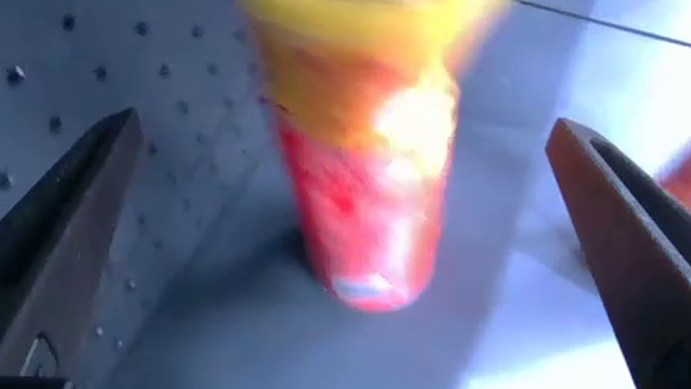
the surface at [77, 229] compared to the surface at [397, 285], nearer: The surface at [77, 229]
the surface at [453, 240] to the surface at [614, 44] straight line: 8 inches
closer one (the surface at [614, 44], the surface at [116, 303]): The surface at [116, 303]
camera depth of the surface at [625, 4]: 16 inches
